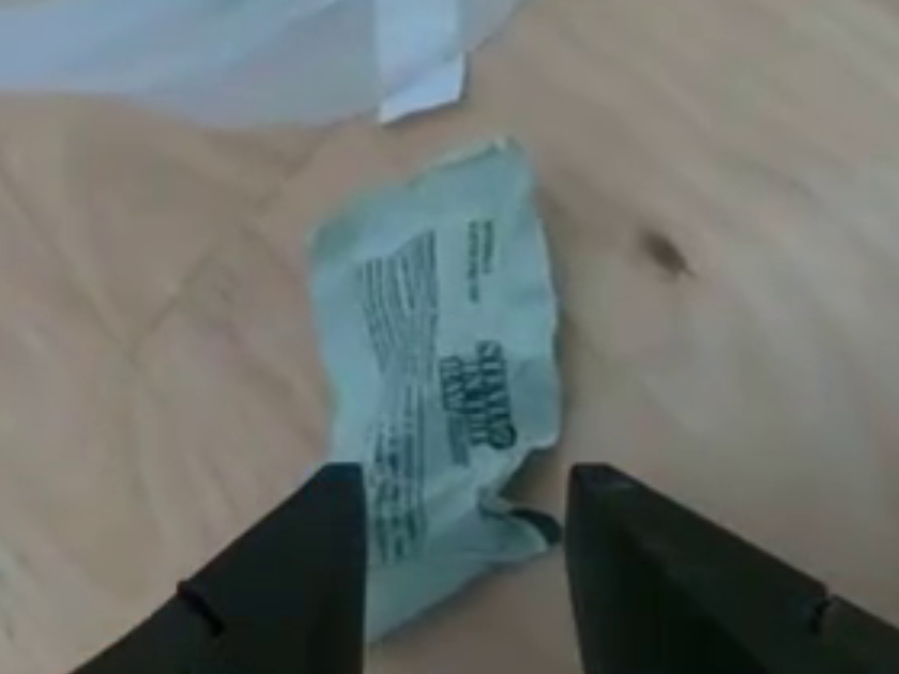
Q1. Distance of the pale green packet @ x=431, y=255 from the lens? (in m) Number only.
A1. 0.119

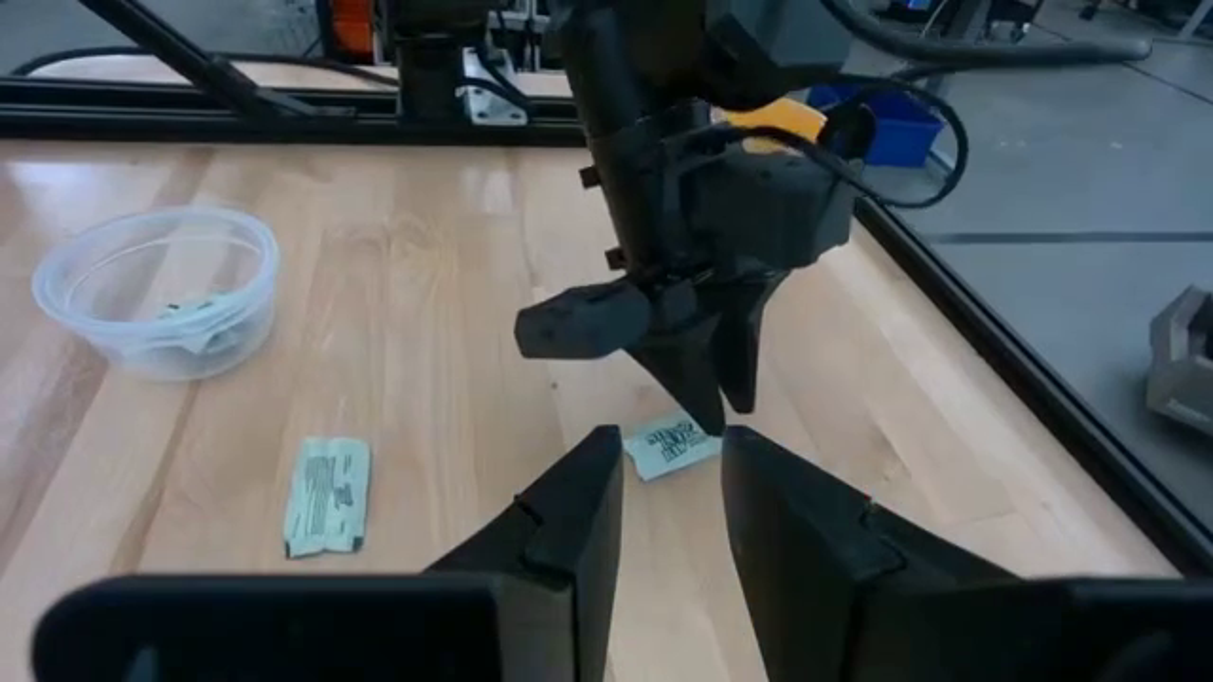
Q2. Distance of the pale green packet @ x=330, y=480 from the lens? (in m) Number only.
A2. 0.284

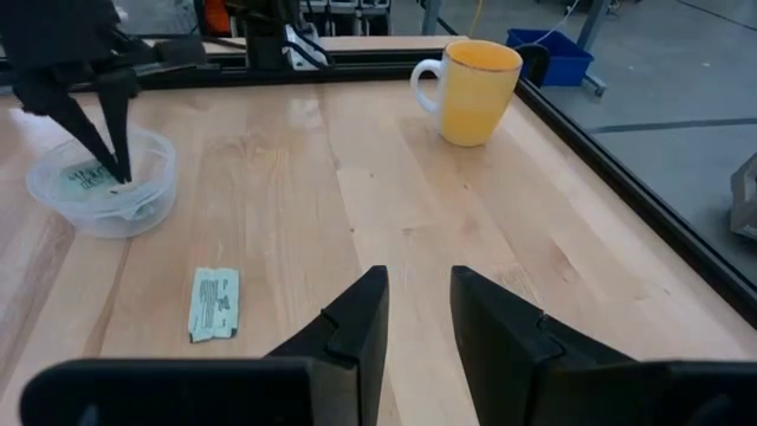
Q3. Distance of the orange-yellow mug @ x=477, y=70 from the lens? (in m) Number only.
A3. 0.386

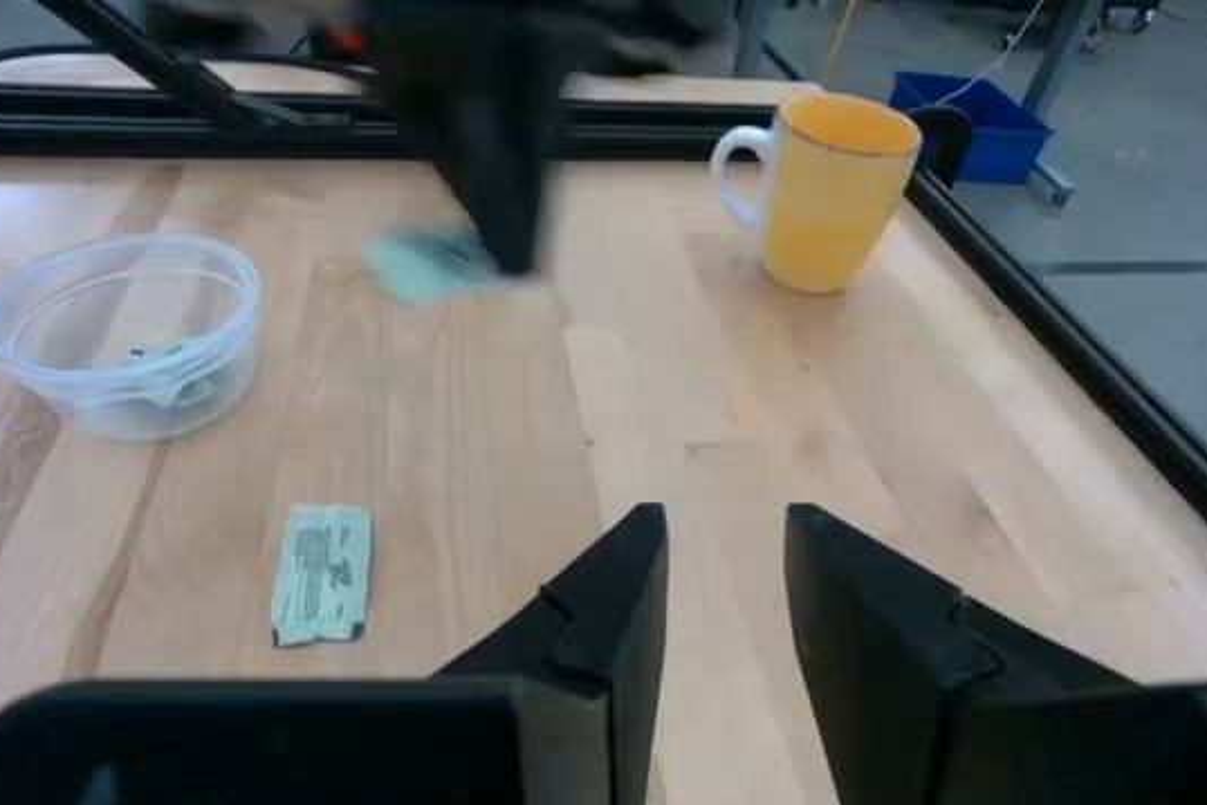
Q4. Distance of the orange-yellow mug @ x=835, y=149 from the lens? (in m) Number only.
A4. 0.387

